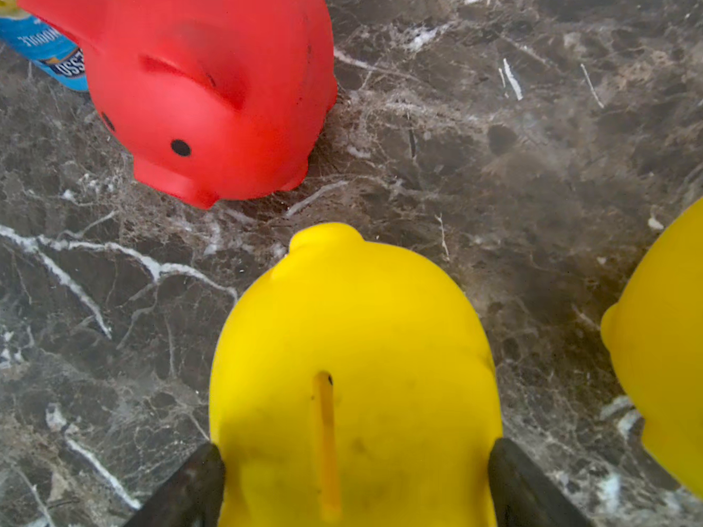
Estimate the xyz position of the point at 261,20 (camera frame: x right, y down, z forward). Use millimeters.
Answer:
(-34, -86, 133)

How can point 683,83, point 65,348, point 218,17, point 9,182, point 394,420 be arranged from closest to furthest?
point 394,420
point 218,17
point 683,83
point 65,348
point 9,182

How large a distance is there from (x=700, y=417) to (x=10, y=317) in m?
0.35

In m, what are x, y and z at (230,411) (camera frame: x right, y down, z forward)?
(-0.031, 0.036, 0.092)

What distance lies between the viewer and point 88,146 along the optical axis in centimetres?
25.1

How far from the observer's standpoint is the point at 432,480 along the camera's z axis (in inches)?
3.37

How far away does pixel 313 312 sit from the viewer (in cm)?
9.6

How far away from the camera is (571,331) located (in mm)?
176

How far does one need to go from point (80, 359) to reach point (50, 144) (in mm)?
148

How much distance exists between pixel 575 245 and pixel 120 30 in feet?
0.71

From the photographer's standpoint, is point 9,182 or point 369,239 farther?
point 9,182

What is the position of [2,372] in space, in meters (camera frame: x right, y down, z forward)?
(-0.225, 0.066, 0.231)

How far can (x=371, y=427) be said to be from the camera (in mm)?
87

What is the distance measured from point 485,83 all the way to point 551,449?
0.610ft

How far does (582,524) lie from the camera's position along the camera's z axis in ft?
0.22

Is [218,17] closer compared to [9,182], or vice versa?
[218,17]

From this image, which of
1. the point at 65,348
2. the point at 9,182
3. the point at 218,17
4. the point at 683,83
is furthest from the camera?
the point at 9,182

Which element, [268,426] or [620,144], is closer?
[268,426]

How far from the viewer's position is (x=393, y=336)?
9.3cm

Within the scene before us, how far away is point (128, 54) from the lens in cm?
12.6

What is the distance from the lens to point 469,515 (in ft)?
0.28

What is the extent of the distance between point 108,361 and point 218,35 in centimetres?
19.1

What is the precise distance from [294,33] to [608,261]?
179 millimetres
